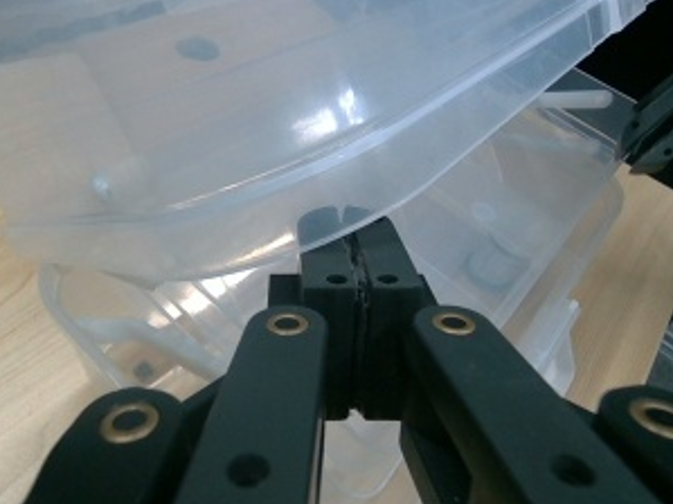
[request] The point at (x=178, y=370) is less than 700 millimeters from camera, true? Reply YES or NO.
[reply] YES
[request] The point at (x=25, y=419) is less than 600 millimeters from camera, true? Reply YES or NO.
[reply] YES
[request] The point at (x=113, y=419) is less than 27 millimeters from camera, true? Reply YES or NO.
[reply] NO
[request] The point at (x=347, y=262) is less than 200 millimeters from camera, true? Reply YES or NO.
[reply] YES
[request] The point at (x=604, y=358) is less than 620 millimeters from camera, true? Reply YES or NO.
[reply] YES
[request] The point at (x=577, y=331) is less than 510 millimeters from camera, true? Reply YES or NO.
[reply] YES
